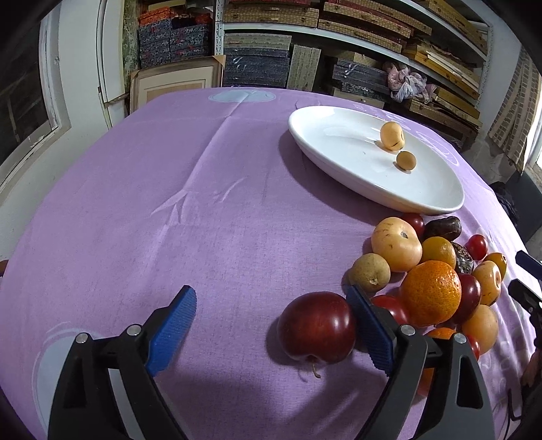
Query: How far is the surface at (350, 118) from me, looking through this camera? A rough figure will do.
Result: 31 centimeters
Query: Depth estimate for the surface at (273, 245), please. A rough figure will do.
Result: 16 centimeters
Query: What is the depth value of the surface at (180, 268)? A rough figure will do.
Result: 14 centimeters
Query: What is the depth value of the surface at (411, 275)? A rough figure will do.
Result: 11 centimeters
